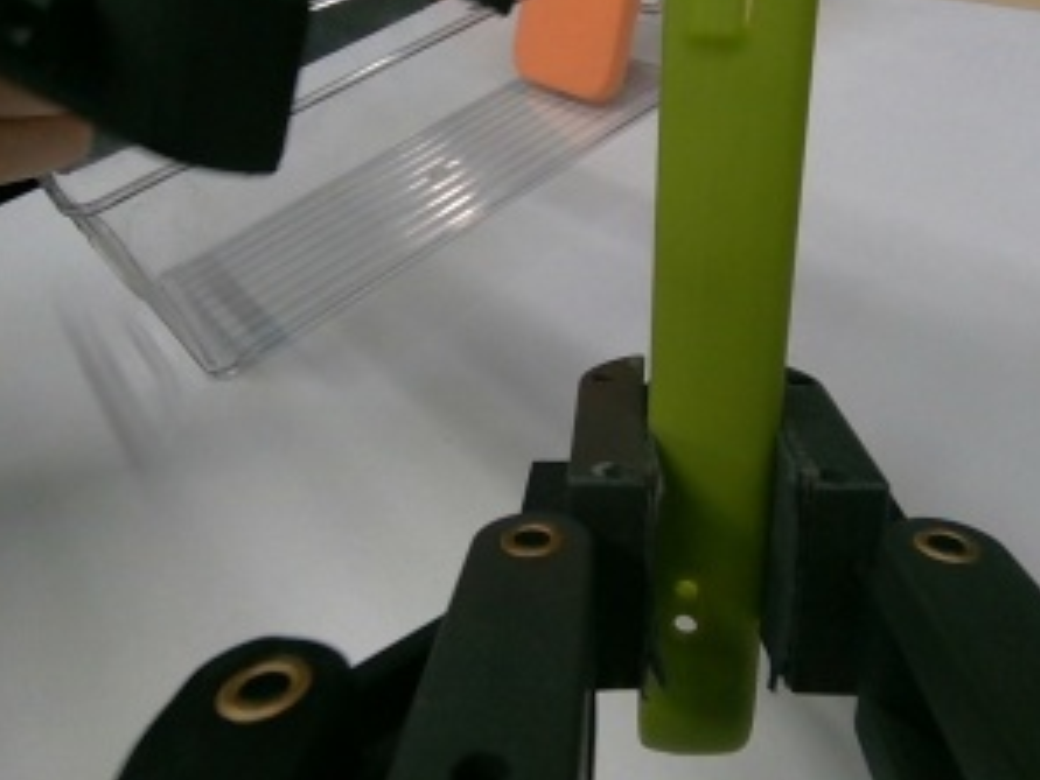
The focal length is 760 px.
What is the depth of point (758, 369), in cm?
7.9
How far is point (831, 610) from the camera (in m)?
0.075
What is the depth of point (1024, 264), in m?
0.233
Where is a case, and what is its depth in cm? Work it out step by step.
Location: (726, 208)
Edge pixels: (654, 345), (786, 351)
Size in the image = √((786 - 654)² + (351 - 345)²) = 132 px
Physical size ≈ 1.4 cm
Distance = focal length × physical size / size in the image = 760 × 1.4 / 132 = 8.1 cm
